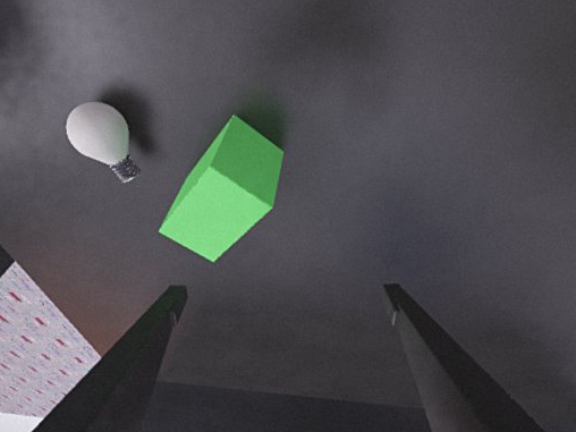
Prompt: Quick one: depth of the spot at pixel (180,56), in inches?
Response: It's about 7.0 in away.

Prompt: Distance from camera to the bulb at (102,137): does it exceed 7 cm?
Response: yes

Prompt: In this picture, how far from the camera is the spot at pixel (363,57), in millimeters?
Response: Roughly 170 mm from the viewpoint.

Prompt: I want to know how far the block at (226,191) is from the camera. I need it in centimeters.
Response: It's about 16.5 cm away.

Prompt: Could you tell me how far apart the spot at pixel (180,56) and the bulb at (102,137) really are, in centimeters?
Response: Estimated: 6.1 cm.

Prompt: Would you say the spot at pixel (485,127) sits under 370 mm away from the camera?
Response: yes

